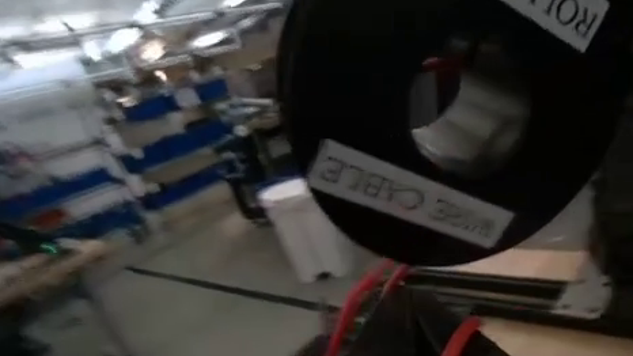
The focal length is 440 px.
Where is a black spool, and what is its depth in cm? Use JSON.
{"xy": [364, 33], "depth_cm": 8.1}
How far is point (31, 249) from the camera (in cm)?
228.9
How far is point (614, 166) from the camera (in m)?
0.415
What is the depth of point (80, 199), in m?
4.412
